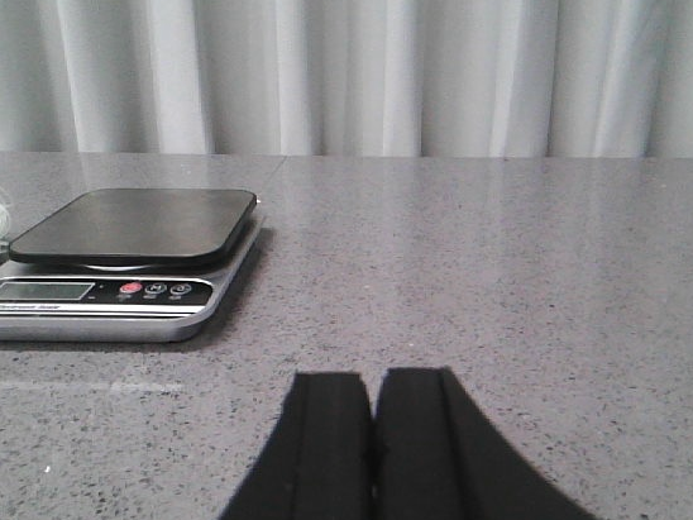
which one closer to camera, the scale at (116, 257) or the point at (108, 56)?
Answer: The scale at (116, 257)
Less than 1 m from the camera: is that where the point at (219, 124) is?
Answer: Yep
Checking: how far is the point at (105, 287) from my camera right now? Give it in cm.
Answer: Roughly 37 cm
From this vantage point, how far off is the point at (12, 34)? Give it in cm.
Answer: Roughly 78 cm
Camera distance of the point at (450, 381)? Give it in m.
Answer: Roughly 0.11 m
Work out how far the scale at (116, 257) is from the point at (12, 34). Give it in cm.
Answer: Roughly 56 cm
